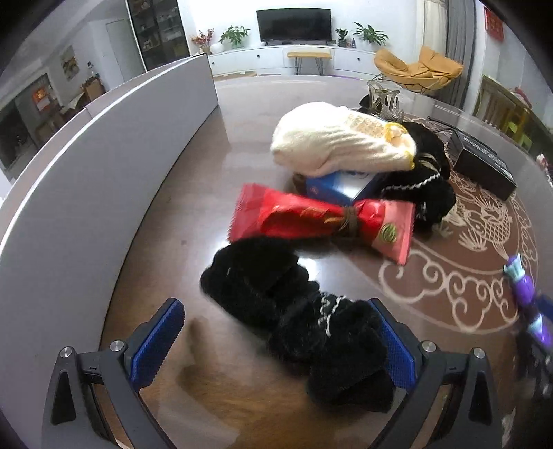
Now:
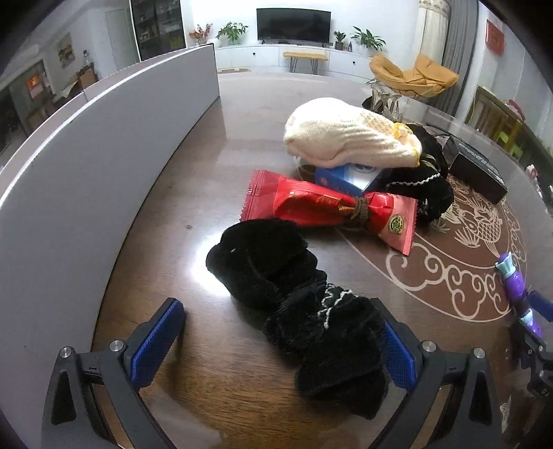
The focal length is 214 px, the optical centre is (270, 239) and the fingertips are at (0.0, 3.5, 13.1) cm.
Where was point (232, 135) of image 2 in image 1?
[233, 141]
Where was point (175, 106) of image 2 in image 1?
[170, 119]
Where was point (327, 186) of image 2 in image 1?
[316, 196]
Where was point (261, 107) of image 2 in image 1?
[261, 114]
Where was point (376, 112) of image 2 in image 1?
[372, 112]
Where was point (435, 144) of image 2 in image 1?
[435, 142]
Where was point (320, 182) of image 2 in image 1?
[311, 192]
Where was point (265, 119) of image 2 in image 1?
[266, 125]
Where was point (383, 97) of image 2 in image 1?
[380, 94]
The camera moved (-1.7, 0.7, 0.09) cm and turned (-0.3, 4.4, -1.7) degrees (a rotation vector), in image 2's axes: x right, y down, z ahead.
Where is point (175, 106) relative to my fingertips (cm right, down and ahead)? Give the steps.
In image 1: (170, 119)
Lens distortion: significant, but it mostly cancels in the depth
With the camera's turn undone = (170, 119) rotated by (0.3, -4.4, 1.7) degrees = (153, 109)
Shift in x = 153 - 175 = -22 px
Pixels from centre = 153 - 270 = -117 px
Depth = (focal length * move right - pixels from centre * move ahead) / shift = (214 * (-1.7) - (-117) * 0.09) / (-22) = (-363.8 - (-10.53)) / (-22) = -353.27 / (-22) = 16.1 cm
Right of the camera: about -9.2 cm
Down from the camera: about -12.9 cm
From the fingertips = (right, down, depth) - fingertips = (-9.2, -12.9, 16.1) - (0.0, 3.5, 13.1) = (-9.2, -16.4, 3.0) cm
Between the fingers? no
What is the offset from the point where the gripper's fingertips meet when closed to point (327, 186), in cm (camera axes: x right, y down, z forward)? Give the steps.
In image 1: (316, 196)
Lens distortion: small
With the camera's turn undone = (316, 196) rotated by (0.3, -4.4, 1.7) degrees = (300, 197)
Shift in x = 300 - 327 = -27 px
Pixels from centre = 300 - 270 = 30 px
Depth = (focal length * move right - pixels from centre * move ahead) / shift = (214 * (-1.7) - 30 * 0.09) / (-27) = (-363.8 - 2.7) / (-27) = -366.5 / (-27) = 13.6 cm
Right of the camera: about 3.8 cm
Down from the camera: about -3.5 cm
From the fingertips = (right, down, depth) - fingertips = (3.8, -3.5, 13.6) - (0.0, 3.5, 13.1) = (3.8, -7.0, 0.5) cm
Between the fingers? no
